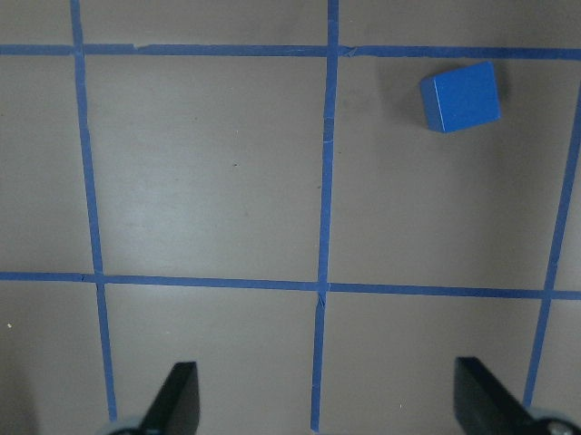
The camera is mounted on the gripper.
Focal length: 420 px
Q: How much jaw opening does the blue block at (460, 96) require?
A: Roughly 2.5 inches
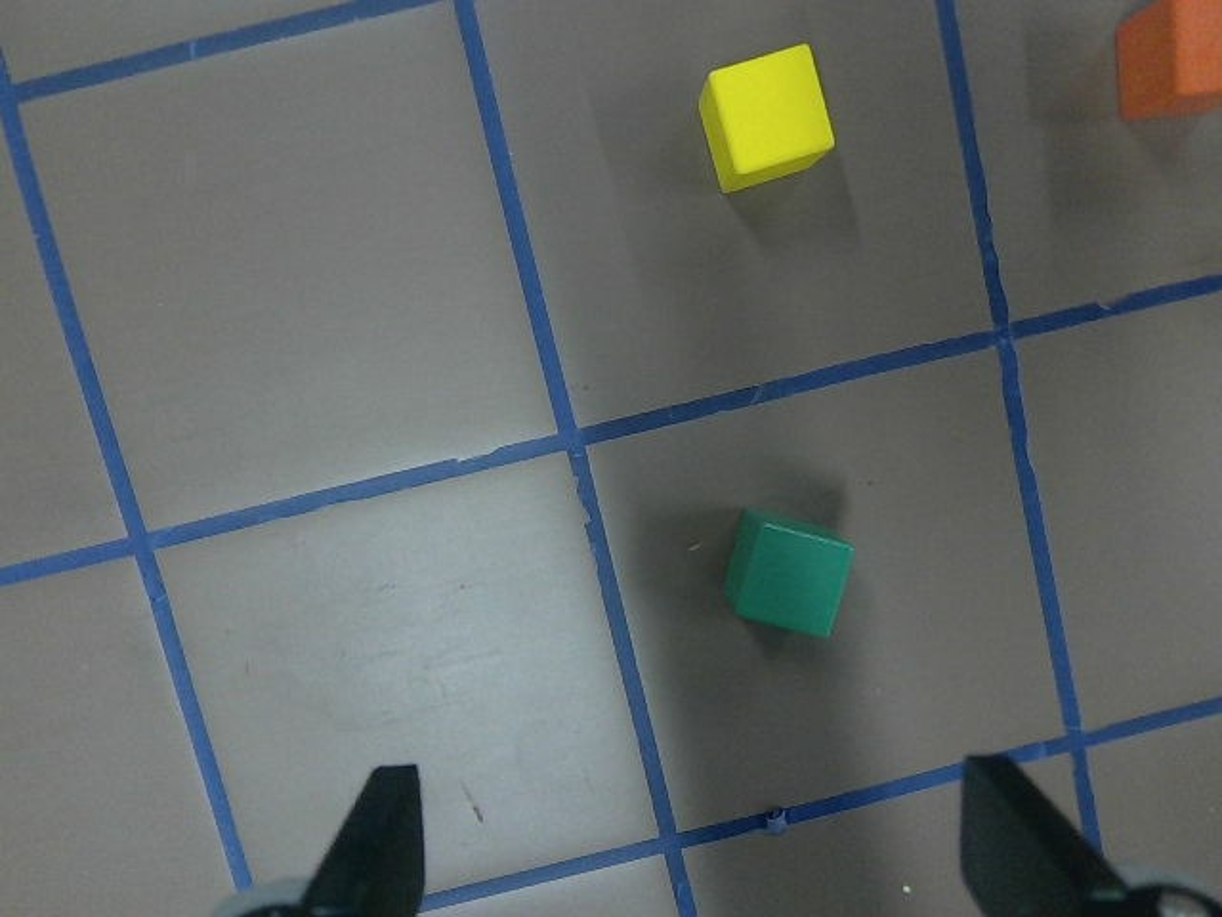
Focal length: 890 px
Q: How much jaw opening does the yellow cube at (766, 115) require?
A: Roughly 2.4 inches
